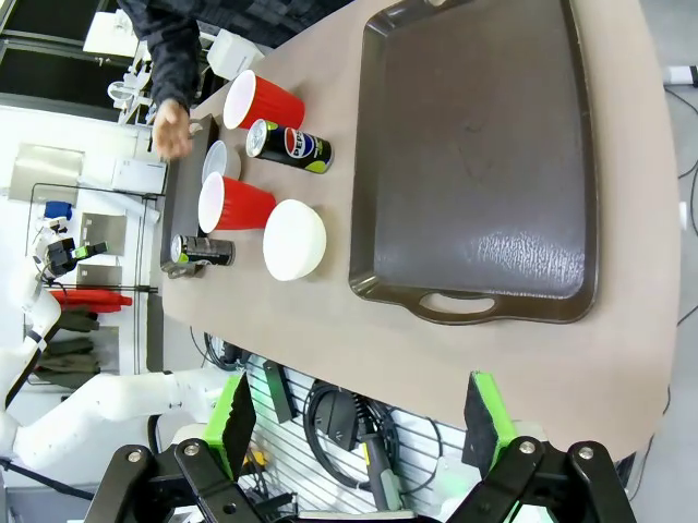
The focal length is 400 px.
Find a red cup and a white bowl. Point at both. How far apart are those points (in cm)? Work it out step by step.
Red cup: pixel (255, 98), depth ≈ 53.5 cm
White bowl: pixel (295, 244), depth ≈ 52.8 cm
Gap across the image ≈ 22.9 cm
Depth gap = 53.5 - 52.8 = 0.7 cm
Total distance = √(gap across the image² + depth gap²) = √(22.9² + 0.7²) = 22.9 cm
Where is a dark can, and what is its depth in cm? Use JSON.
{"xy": [273, 142], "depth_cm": 48.0}
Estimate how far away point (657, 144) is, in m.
0.250
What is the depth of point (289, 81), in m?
0.652
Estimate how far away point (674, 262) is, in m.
0.242
